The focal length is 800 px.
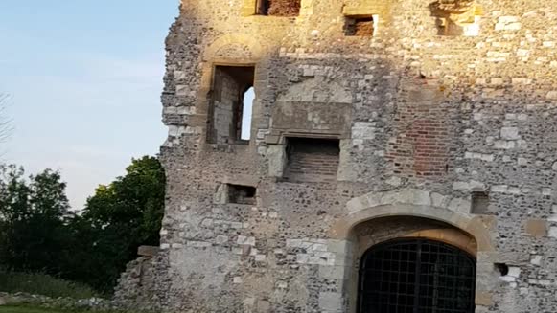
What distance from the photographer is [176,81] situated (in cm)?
1489

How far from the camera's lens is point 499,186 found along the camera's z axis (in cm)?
1271

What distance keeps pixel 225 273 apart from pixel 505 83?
18.6 ft

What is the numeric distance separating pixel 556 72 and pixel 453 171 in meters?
2.24

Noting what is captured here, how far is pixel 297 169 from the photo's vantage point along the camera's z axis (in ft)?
46.9

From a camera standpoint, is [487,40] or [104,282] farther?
[104,282]

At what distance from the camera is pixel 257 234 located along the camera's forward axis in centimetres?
1387

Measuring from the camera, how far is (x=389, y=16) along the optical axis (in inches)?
543

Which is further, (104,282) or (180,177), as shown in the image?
(104,282)

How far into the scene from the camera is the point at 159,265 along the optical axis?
1447cm

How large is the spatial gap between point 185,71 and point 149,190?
54.2 feet

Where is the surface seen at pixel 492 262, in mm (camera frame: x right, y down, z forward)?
(3345, 1665, 12539)

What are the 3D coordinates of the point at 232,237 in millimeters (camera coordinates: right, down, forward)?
(-806, 1428, 14021)

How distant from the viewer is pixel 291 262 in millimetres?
13580

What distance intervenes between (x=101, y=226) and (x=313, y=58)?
17311 millimetres

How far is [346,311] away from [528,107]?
4.46m

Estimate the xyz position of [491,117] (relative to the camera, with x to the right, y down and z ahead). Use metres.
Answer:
(3.42, -0.63, 12.88)

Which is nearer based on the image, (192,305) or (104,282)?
(192,305)

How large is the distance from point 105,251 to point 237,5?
14.4 metres

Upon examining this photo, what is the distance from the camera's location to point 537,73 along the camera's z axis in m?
12.8

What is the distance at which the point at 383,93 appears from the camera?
44.3 ft
